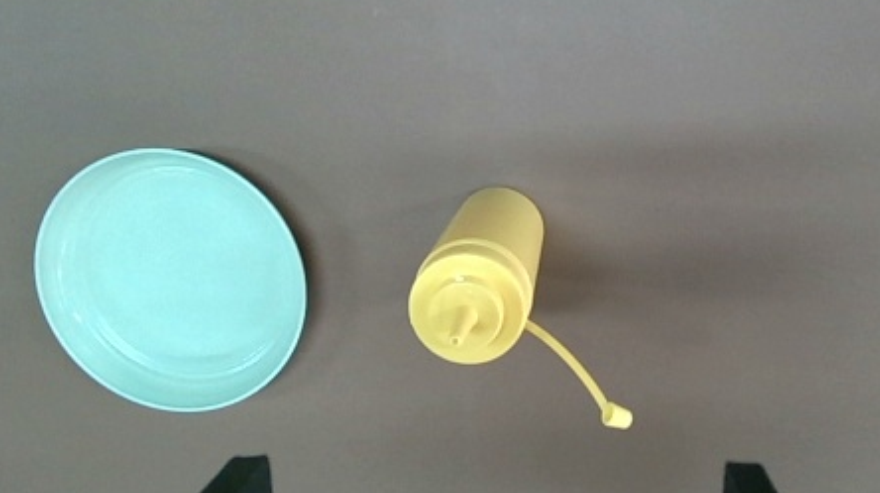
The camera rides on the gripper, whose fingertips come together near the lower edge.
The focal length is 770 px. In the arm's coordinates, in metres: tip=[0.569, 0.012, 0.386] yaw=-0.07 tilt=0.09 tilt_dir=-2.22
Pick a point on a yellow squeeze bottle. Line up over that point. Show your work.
Yellow squeeze bottle: pixel (478, 276)
Where the gripper would land: (561, 181)
Offset right in the image ~ -0.038 m
Offset up in the image ~ -0.022 m
Image right, in the arm's axes = (cos(yaw), sin(yaw)) = (cos(-0.07), sin(-0.07)) = (0.998, -0.070)
Image up, in the arm's axes = (-sin(yaw), cos(yaw)) = (0.070, 0.998)
Move = offset right * image right + offset up * image up = -0.038 * (0.998, -0.070) + (-0.022) * (0.070, 0.998) = (-0.039, -0.019) m
New position = tip + move = (0.569, 0.012) + (-0.039, -0.019) = (0.530, -0.007) m
Distance to move = sqrt((-0.039)**2 + (-0.019)**2) = 0.043 m
Already lined up (within 0.02 m)? 0.043 >= 0.02, so no
